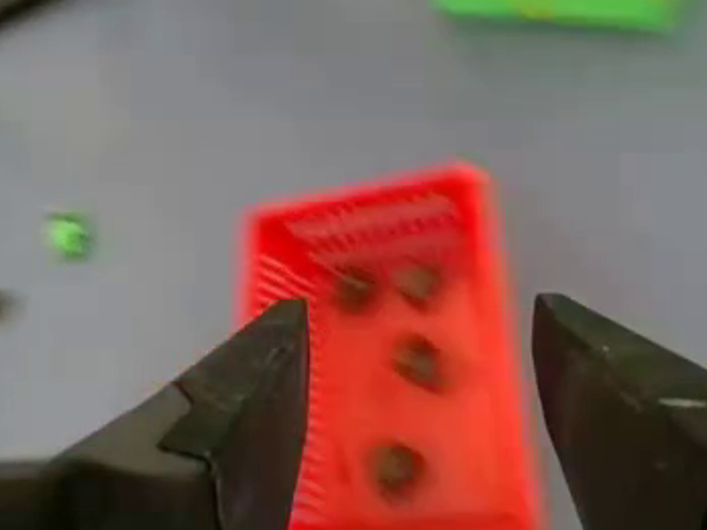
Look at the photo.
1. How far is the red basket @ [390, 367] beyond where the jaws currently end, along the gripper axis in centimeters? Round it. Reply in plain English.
Estimated 18 cm.
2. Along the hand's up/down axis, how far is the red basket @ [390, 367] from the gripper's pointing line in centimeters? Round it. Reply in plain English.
Looks like 12 cm down.
